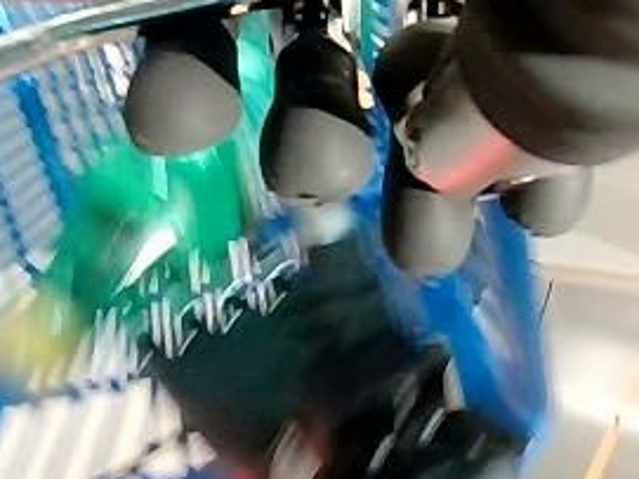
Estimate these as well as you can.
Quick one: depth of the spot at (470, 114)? 9.1 cm
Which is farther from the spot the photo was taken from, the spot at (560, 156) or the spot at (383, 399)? the spot at (383, 399)
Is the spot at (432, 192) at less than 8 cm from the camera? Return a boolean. false
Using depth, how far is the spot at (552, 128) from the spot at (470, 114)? 1.6 cm
